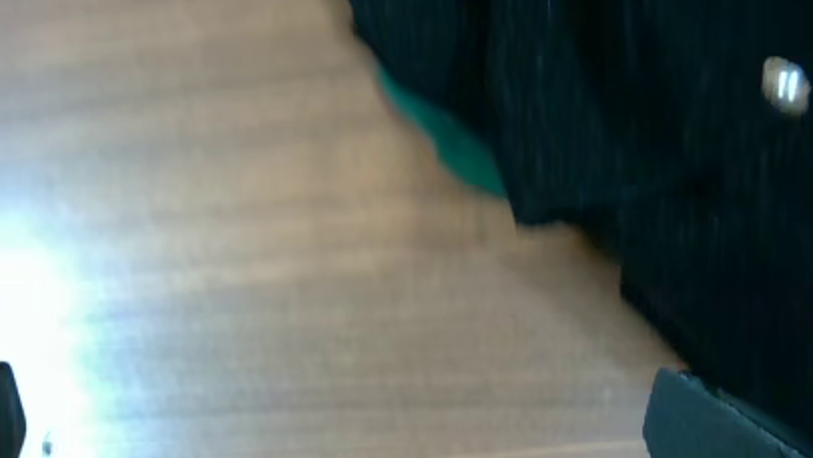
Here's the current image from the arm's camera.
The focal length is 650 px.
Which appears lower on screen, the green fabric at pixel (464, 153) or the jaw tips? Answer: the jaw tips
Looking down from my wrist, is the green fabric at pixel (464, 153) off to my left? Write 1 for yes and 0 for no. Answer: 0
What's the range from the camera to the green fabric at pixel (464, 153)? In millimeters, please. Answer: 445
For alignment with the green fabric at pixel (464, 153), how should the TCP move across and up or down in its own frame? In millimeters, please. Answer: right: 77, down: 110
